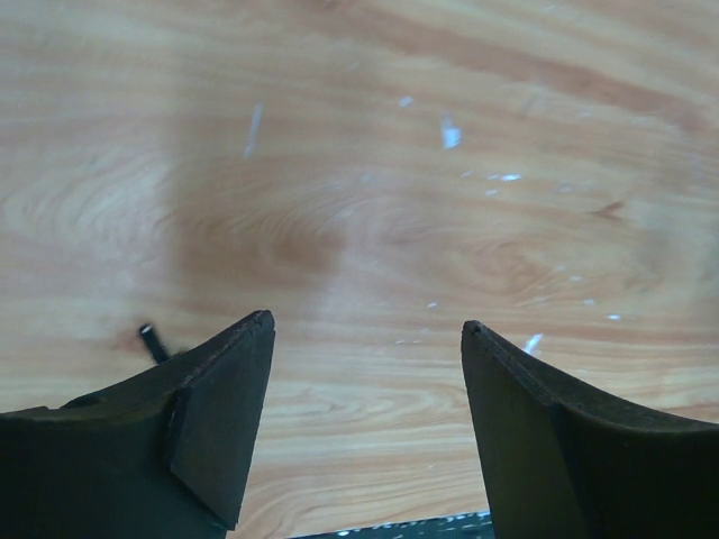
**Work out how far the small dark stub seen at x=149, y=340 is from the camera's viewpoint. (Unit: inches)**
7.5 inches

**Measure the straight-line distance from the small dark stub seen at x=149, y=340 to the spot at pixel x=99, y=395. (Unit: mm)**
121 millimetres

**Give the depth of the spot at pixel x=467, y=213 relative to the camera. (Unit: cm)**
22.8 centimetres

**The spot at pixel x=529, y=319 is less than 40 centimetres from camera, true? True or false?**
true

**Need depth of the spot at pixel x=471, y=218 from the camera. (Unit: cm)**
22.9 centimetres

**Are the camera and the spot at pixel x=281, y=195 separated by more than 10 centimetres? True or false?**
true

